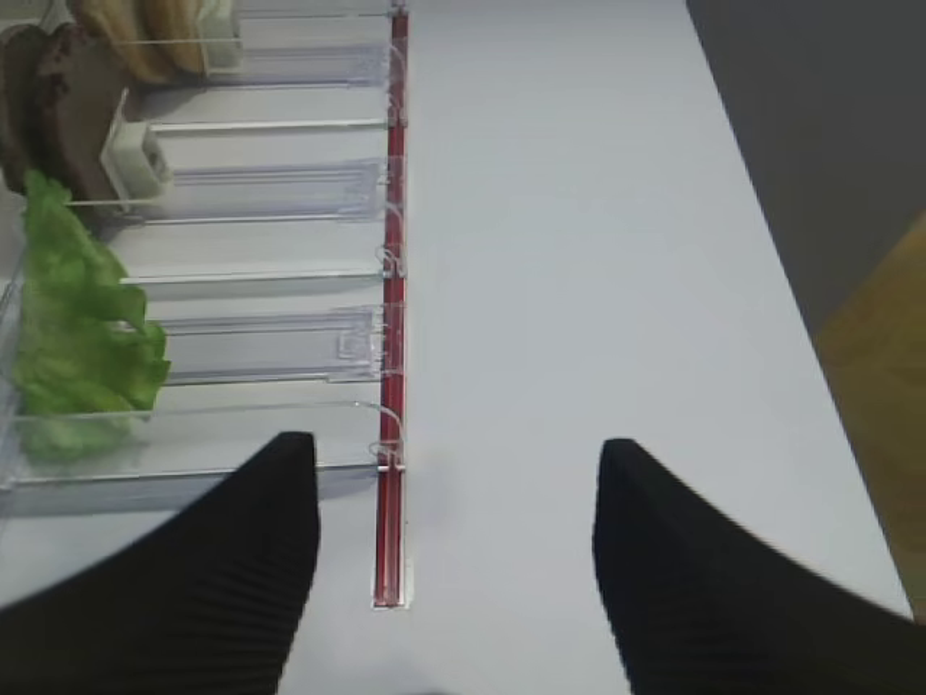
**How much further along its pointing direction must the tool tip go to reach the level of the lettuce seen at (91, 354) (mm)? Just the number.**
151

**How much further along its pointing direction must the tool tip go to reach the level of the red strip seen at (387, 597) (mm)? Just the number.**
115

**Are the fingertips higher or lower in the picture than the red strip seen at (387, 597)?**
higher

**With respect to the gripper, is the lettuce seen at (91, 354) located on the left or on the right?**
left

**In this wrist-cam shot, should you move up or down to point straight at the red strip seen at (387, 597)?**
down

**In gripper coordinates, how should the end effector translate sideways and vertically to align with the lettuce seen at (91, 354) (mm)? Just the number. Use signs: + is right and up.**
-145, -45

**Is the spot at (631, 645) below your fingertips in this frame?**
yes

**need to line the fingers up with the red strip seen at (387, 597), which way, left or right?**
left

